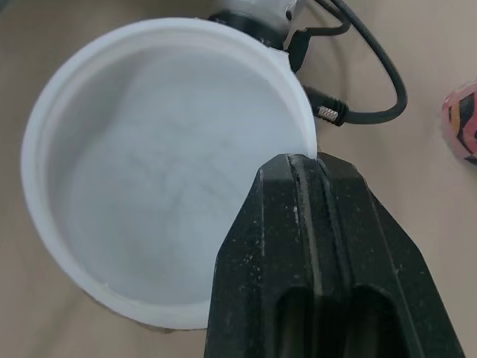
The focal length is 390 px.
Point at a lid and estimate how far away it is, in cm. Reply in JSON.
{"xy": [158, 168], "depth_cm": 11.1}
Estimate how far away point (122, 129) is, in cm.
10.9
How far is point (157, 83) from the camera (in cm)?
11.0
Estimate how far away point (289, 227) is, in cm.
6.3
